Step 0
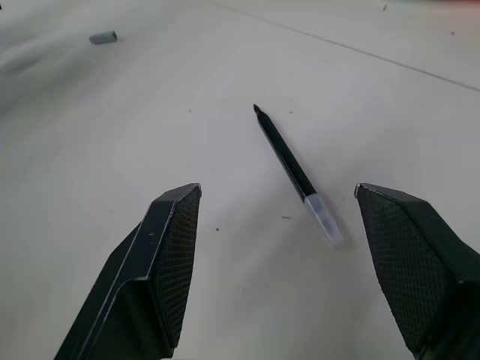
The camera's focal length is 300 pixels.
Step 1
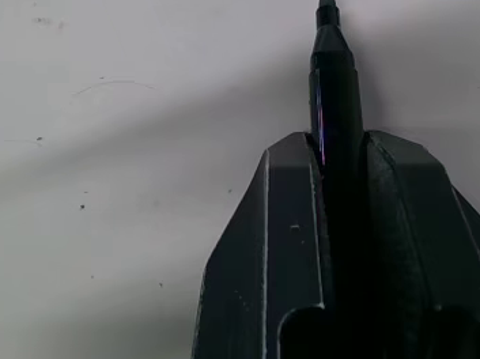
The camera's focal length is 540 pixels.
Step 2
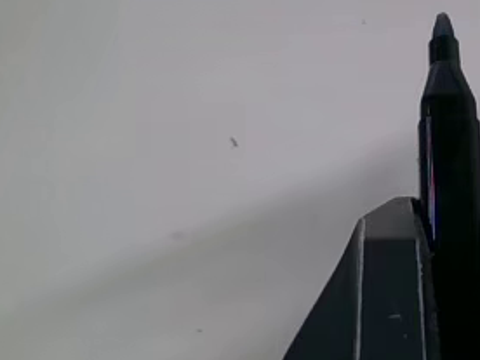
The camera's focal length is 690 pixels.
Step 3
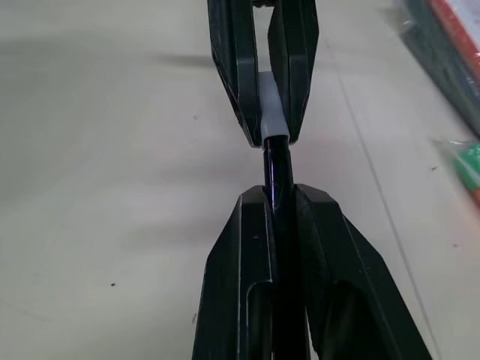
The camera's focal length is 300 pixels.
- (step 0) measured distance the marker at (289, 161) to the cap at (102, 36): 32.7 centimetres.
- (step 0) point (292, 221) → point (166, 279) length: 12.9 centimetres.
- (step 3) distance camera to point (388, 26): 39.1 centimetres.
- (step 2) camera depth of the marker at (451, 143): 9.2 centimetres.
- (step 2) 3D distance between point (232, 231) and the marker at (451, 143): 11.9 centimetres.
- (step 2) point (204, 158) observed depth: 22.1 centimetres.
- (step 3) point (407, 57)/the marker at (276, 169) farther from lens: Point (407, 57).
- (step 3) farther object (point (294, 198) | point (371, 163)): Point (371, 163).
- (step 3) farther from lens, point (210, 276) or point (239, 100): Point (239, 100).
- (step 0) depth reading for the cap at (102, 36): 38.4 centimetres.
